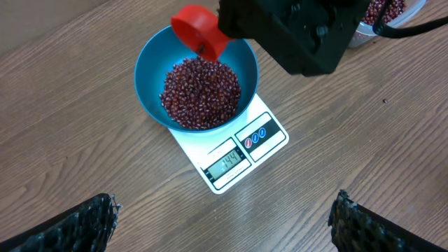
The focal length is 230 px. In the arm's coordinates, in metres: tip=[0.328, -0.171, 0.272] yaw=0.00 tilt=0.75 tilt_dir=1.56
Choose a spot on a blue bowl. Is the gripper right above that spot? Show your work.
Blue bowl: pixel (164, 52)
Where the gripper would land: (221, 198)
Error right in the image ≈ -0.091 m
Error up in the image ≈ 0.211 m
Image right, in the arm's axes = (cos(yaw), sin(yaw)) = (cos(0.00), sin(0.00)) = (1.000, 0.000)
Image up, in the arm's axes = (-sin(yaw), cos(yaw)) = (0.000, 1.000)
Move = error right × image right + error up × image up = -0.091 × (1.000, 0.000) + 0.211 × (0.000, 1.000) = (-0.091, 0.211) m
New position = tip + move = (0.328, -0.171) + (-0.091, 0.211) = (0.237, 0.040) m
Distance to move = √((-0.091)² + 0.211²) = 0.230 m
Lined up (within 0.02 m)? 0.230 ≥ 0.02, so no
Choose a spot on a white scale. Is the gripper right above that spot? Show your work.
White scale: pixel (227, 150)
Where the gripper would land: (221, 198)
Error right in the image ≈ 0.008 m
Error up in the image ≈ 0.072 m
Image right, in the arm's axes = (cos(yaw), sin(yaw)) = (cos(0.00), sin(0.00)) = (1.000, 0.000)
Image up, in the arm's axes = (-sin(yaw), cos(yaw)) = (0.000, 1.000)
Move = error right × image right + error up × image up = 0.008 × (1.000, 0.000) + 0.072 × (0.000, 1.000) = (0.008, 0.072) m
New position = tip + move = (0.328, -0.171) + (0.008, 0.072) = (0.336, -0.099) m
Distance to move = √(0.008² + 0.072²) = 0.072 m
Lined up (within 0.02 m)? 0.072 ≥ 0.02, so no
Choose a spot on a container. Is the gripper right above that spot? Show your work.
Container: pixel (365, 34)
Where the gripper would land: (221, 198)
Error right in the image ≈ 0.229 m
Error up in the image ≈ 0.256 m
Image right, in the arm's axes = (cos(yaw), sin(yaw)) = (cos(0.00), sin(0.00)) = (1.000, 0.000)
Image up, in the arm's axes = (-sin(yaw), cos(yaw)) = (0.000, 1.000)
Move = error right × image right + error up × image up = 0.229 × (1.000, 0.000) + 0.256 × (0.000, 1.000) = (0.229, 0.256) m
New position = tip + move = (0.328, -0.171) + (0.229, 0.256) = (0.557, 0.085) m
Distance to move = √(0.229² + 0.256²) = 0.343 m
Lined up (within 0.02 m)? 0.343 ≥ 0.02, so no
